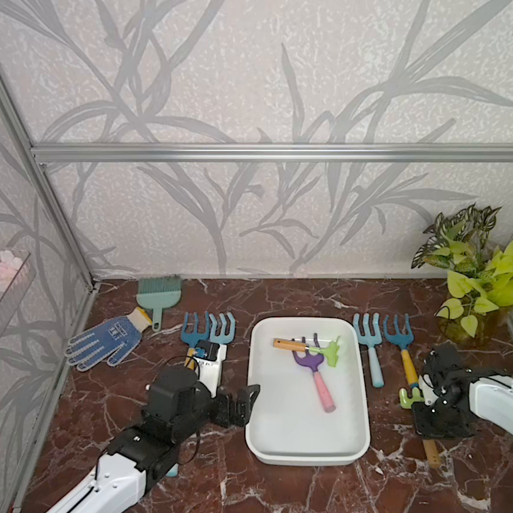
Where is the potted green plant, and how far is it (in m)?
(485, 280), 0.908 m
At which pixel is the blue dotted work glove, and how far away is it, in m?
(113, 337), 1.097 m
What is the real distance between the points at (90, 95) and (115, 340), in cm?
55.4
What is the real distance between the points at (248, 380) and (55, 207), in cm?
63.0
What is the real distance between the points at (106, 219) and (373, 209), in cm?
69.1
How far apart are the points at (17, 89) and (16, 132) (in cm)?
8.3
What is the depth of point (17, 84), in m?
0.86
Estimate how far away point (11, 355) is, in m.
0.93
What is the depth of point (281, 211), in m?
1.11
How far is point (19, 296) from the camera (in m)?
0.75
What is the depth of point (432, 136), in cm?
96.3
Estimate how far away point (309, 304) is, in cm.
117.0
